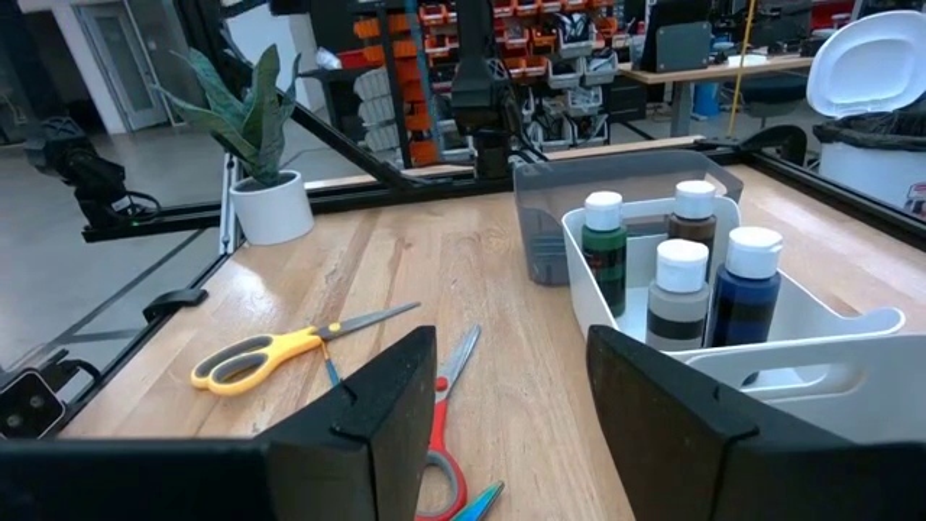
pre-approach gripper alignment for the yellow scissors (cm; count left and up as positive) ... [20, -16]
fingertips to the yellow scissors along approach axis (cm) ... 22
